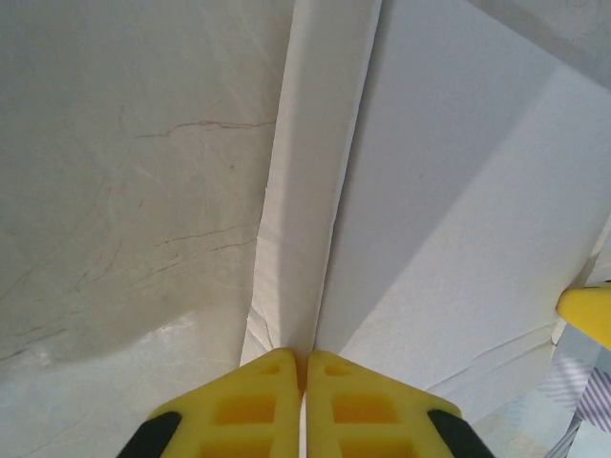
camera to pixel <116, 278> distance pls
(Unit: mm) Use a full sentence.
Answer: Pixel <116, 278> is at a depth of 85 millimeters.
Measure pixel <139, 120> to pixel <56, 426>, straight line. (Unit: mm) Use a full sentence.
Answer: Going straight from pixel <139, 120> to pixel <56, 426> covers 74 millimeters.
Pixel <234, 353> is how far from the camera (mm)? Use a full sentence.
Answer: Pixel <234, 353> sits 113 millimeters from the camera.
